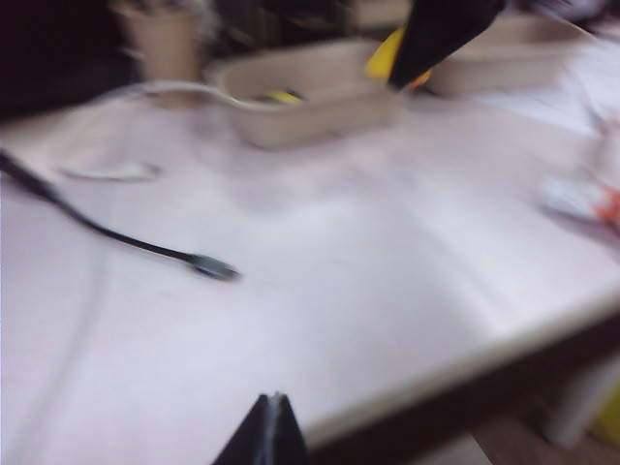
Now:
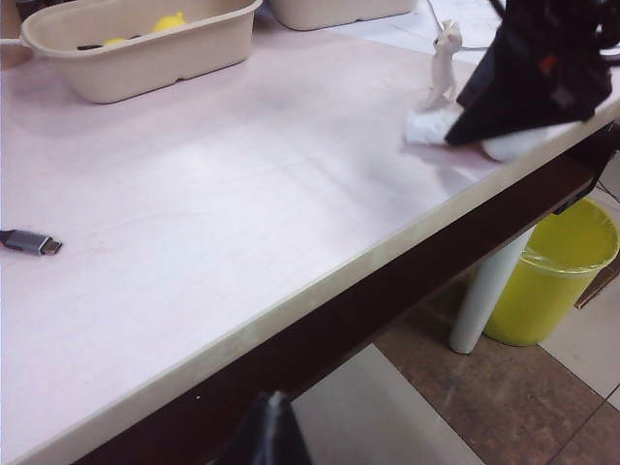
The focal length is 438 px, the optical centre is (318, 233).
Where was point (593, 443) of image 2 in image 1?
out of view
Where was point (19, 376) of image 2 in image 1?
[203, 388]
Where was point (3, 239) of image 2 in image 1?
[191, 262]
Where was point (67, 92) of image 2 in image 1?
[237, 136]
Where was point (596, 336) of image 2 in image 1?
out of view
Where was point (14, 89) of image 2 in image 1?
[193, 128]
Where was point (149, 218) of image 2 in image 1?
[311, 261]
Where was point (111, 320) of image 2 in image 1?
[281, 351]
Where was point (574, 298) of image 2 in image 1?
out of view
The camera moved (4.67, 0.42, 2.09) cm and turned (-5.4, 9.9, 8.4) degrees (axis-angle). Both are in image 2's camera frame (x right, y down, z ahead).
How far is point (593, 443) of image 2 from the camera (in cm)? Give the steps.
Match in image 1: out of view, so can't triangulate
Depth ≈ 86.6 cm
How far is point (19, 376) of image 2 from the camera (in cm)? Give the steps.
Match in image 1: (203, 388)
Lens distortion: small
Corrected for the turn = (203, 388) rotated by (5.4, -9.9, -8.4) degrees = (145, 371)
Shift in x = 145 − 19 = 126 px
Pixels from centre = 145 − 318 = -173 px
Depth = (focal length × move right − pixels from centre × move ahead) ÷ shift = (438 × 4.67 − (-173) × 2.09) ÷ 126 = (2045.46 − (-361.57)) ÷ 126 = 2407.03 ÷ 126 = 19.1 cm
